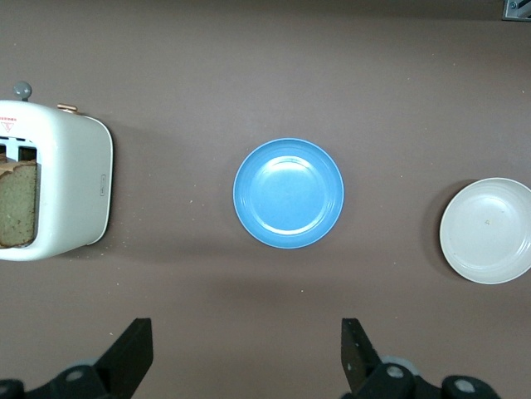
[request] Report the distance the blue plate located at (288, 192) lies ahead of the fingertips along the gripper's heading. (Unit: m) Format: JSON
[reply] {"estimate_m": 0.435}
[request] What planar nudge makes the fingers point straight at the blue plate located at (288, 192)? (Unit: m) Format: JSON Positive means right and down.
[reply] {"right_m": 0.047, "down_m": -0.044}
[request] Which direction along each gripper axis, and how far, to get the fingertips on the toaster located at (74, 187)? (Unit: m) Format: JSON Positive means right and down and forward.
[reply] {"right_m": -0.278, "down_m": -0.058, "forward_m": 0.315}
